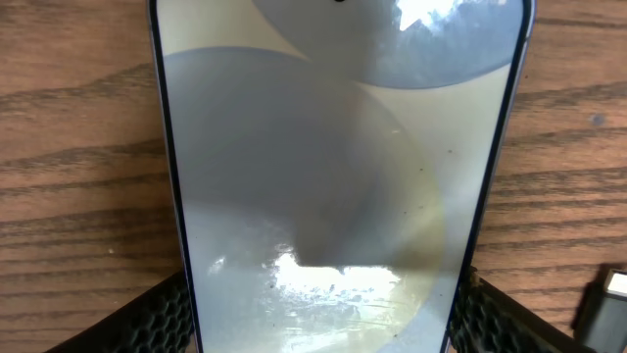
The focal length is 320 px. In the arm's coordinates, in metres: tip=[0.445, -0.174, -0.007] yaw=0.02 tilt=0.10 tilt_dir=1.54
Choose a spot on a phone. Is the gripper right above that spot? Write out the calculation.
Phone: at (336, 98)
Where the gripper would land: (311, 289)
Gap right in the picture ≈ 0.004 m
Gap up in the picture ≈ 0.057 m
Picture right, in the arm's axes = (cos(yaw), sin(yaw)) = (cos(0.02), sin(0.02)) = (1.000, 0.020)
Picture up, in the arm's axes = (-sin(yaw), cos(yaw)) = (-0.020, 1.000)
Move = gap right × picture right + gap up × picture up = 0.004 × (1.000, 0.020) + 0.057 × (-0.020, 1.000) = (0.003, 0.057) m
Target = tip + move = (0.445, -0.174) + (0.003, 0.057) = (0.448, -0.117) m
Distance to move = √(0.003² + 0.057²) = 0.057 m
Lined up (within 0.02 m)? 0.057 ≥ 0.02, so no
